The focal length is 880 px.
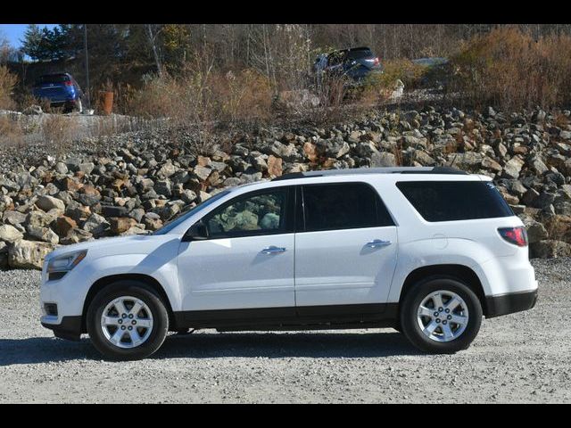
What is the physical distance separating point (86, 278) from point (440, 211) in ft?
11.7

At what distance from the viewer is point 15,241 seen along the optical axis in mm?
15711

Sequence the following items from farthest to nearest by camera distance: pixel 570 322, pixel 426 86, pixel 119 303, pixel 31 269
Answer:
1. pixel 426 86
2. pixel 31 269
3. pixel 570 322
4. pixel 119 303

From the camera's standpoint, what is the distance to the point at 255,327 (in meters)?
8.70

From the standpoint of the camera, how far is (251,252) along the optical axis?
8.62 meters

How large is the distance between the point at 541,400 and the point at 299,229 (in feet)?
9.80

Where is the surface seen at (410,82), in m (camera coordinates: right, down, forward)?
(3.81, -4.00, 26.69)

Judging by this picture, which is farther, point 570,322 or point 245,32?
point 245,32

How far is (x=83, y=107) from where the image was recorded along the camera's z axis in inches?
1444

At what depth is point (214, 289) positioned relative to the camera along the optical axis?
860 centimetres

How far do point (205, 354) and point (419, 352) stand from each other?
2.16 m

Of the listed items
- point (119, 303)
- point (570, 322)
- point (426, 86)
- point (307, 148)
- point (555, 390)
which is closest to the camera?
point (555, 390)

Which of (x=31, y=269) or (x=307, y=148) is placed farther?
(x=307, y=148)

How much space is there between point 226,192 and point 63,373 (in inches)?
95.5

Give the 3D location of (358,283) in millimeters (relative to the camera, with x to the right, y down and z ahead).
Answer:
(712, 677, 8602)

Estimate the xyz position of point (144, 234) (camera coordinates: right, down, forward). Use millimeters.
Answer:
(-1467, 219, 9172)

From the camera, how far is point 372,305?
28.3ft

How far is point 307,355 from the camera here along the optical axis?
8812 mm

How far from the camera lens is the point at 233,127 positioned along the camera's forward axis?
74.6 ft

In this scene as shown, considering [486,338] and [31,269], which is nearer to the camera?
[486,338]

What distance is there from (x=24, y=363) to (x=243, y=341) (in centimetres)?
235

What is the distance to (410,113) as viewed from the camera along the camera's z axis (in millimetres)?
23188

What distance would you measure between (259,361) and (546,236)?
8.99 meters
